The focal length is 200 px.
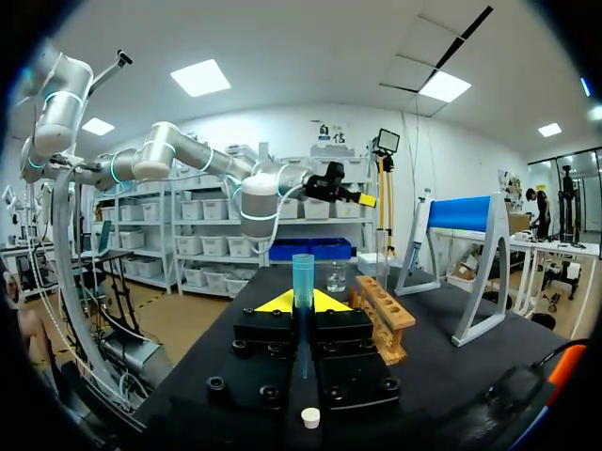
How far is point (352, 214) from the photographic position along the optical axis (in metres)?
1.99

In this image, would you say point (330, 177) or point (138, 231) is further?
point (138, 231)

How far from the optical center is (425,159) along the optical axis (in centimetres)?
255.2

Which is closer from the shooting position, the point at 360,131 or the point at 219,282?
the point at 219,282

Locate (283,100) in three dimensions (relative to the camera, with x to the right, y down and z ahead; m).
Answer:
(-0.304, -1.691, 2.434)

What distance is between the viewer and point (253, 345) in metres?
0.07

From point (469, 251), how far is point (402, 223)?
1.52 meters

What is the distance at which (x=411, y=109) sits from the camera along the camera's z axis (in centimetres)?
243.6

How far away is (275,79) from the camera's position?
1.95 metres

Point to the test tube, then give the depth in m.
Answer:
[302, 277], 0.103 m

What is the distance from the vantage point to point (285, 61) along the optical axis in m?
1.63

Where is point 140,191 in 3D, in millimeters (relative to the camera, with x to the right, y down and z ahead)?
(-2360, -407, 2102)

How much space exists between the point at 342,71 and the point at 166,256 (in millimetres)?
3326

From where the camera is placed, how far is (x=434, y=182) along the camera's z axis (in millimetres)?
2554

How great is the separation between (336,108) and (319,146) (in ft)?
2.23

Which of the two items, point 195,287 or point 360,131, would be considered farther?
point 360,131

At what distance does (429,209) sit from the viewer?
1.450 feet

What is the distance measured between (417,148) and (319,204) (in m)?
1.92

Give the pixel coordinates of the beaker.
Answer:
[337,275]
